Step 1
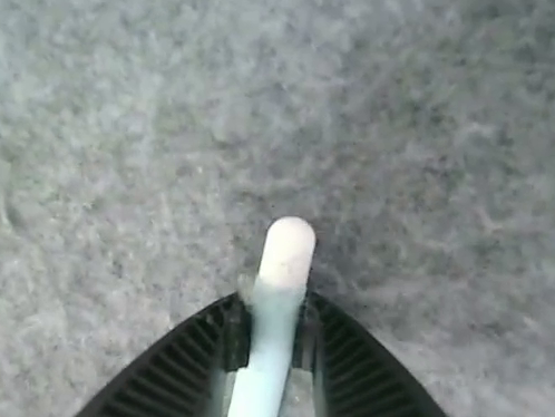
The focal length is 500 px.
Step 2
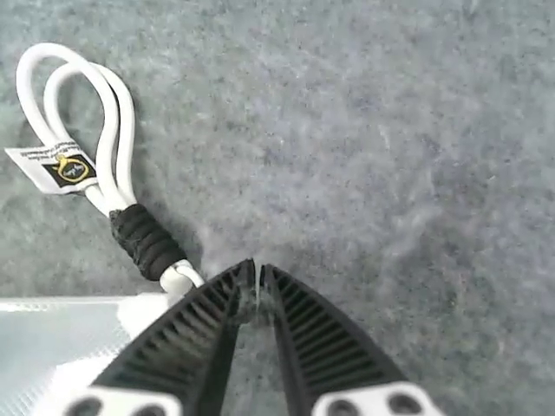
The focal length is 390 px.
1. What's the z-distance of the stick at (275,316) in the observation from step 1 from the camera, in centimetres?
11.5 cm
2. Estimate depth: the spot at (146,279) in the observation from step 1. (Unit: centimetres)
13.4 cm
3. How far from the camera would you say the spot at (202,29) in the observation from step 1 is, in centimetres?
12.2 cm
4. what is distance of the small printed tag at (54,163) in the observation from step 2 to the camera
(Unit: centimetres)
16.7 cm
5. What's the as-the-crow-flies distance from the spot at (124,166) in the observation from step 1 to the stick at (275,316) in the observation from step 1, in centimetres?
5.5 cm
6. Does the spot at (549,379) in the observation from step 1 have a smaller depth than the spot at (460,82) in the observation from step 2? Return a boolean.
true
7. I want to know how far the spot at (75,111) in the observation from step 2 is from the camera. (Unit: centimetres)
18.6 cm
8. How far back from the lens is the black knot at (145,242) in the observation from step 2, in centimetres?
15.0 cm
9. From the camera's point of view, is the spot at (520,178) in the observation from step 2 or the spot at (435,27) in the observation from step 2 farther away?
the spot at (435,27) in the observation from step 2
